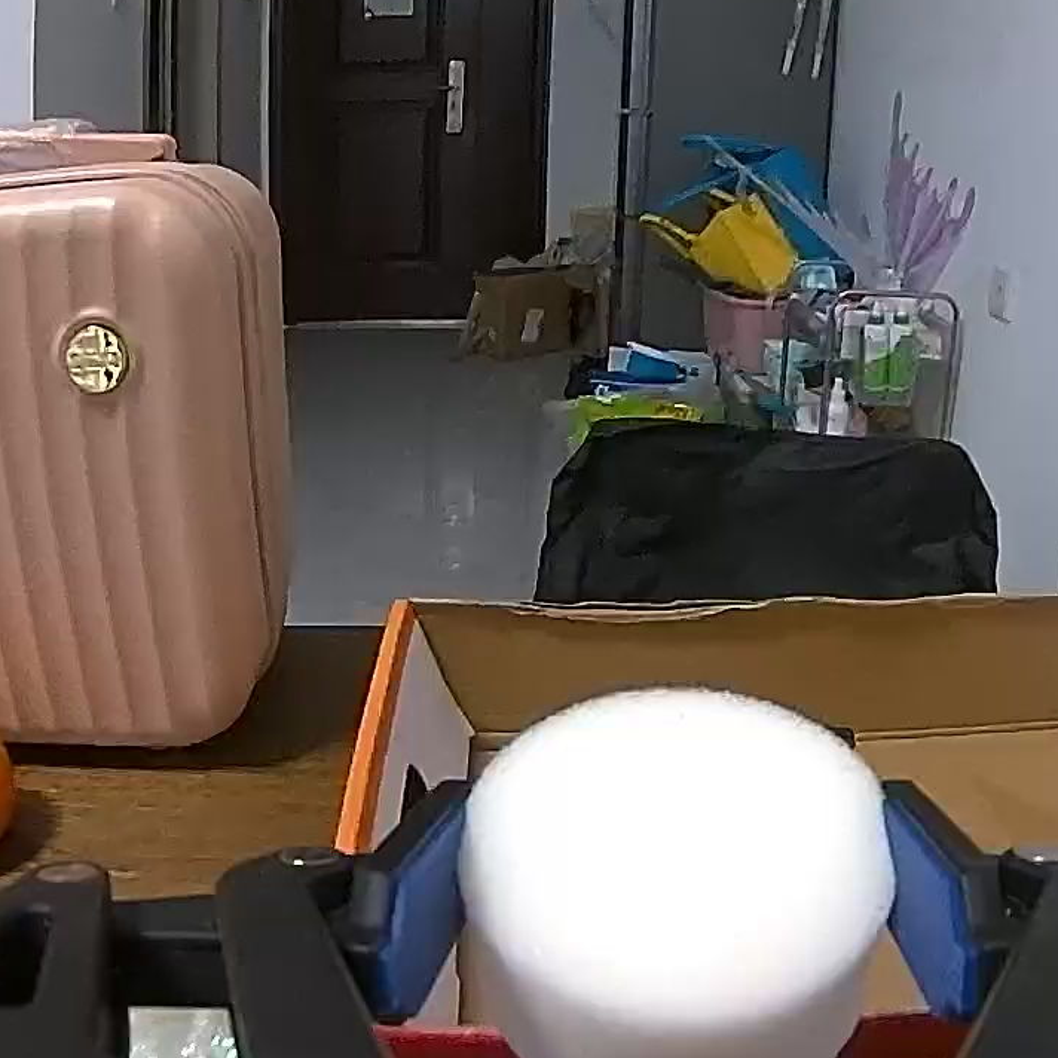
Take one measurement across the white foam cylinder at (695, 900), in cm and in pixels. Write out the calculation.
Actual span ≈ 5.0 cm
Edges: (462, 900), (893, 900)
Apparent span = 893 − 462 = 431 px
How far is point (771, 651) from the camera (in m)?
0.459
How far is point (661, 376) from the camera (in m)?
2.858
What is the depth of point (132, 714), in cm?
40.8
